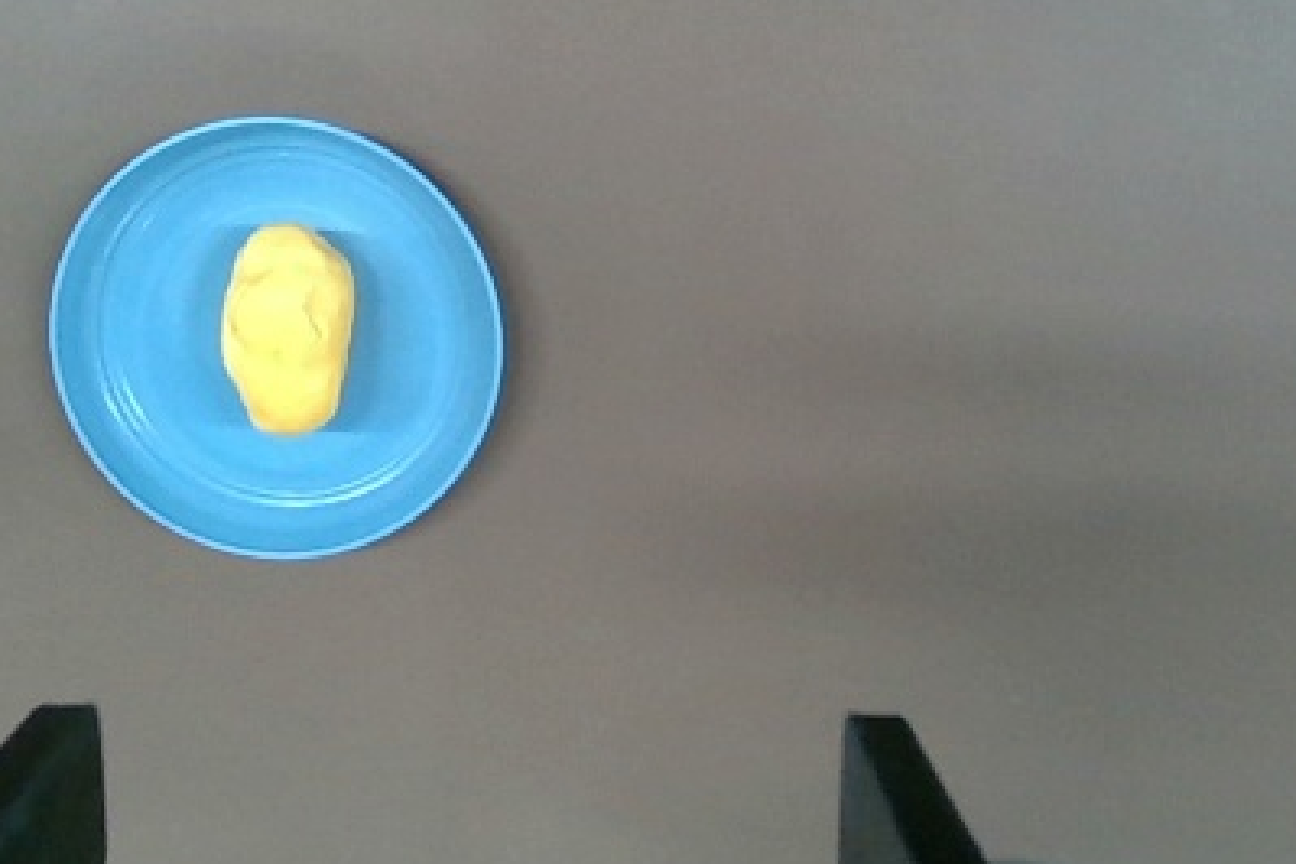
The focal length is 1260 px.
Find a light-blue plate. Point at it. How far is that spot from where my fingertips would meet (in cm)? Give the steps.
Where the fingertips would meet: pixel (484, 738), depth ≈ 16.4 cm
Light-blue plate: pixel (151, 397), depth ≈ 56.4 cm
Forward = object depth - fingertip depth = 56.4 - 16.4 = 40.0 cm
Right of the fingertips ≈ -17.6 cm
Down from the fingertips ≈ -0.7 cm
Distance = √(forward² + right² + down²) = √(40.0² + (-17.6)² + (-0.7)²) = 43.7 cm
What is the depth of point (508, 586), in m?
0.585
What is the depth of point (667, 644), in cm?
58.8
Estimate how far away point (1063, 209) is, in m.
0.558
